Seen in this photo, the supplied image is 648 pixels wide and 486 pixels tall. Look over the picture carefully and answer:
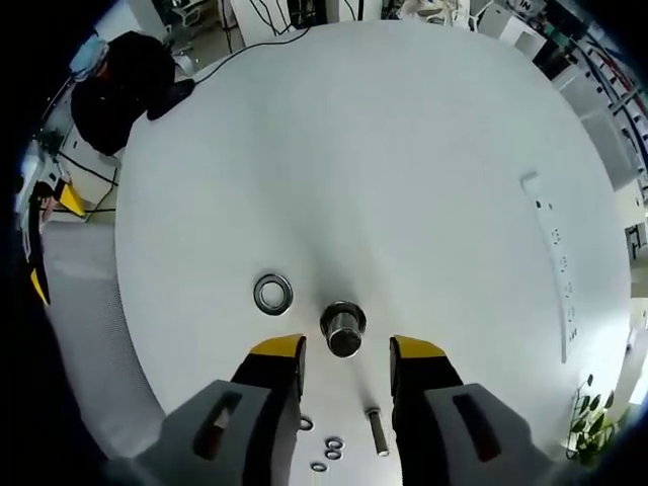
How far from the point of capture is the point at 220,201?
19.8 cm

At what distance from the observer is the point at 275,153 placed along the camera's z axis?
0.671 feet

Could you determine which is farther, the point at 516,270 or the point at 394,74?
the point at 394,74

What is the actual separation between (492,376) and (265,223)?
0.295 metres

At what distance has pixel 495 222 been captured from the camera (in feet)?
0.610

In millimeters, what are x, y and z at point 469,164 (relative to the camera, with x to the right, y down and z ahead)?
(154, -93, 198)

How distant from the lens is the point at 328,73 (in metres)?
0.227

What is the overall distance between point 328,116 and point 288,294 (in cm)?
19.2

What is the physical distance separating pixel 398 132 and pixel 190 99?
1.090 ft

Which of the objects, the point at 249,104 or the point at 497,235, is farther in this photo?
the point at 249,104

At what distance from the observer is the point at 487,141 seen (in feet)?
0.669

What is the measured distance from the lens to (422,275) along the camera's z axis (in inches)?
7.09

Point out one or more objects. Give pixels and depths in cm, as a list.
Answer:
- large steel bolt (342,327): 11.5 cm

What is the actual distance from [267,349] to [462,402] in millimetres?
81

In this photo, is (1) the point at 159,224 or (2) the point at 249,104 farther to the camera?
(2) the point at 249,104

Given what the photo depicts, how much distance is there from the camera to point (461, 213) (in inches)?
7.43

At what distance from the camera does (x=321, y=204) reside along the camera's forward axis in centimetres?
19.3

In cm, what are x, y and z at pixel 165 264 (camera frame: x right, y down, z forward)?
(-19.3, 2.2, 18.9)
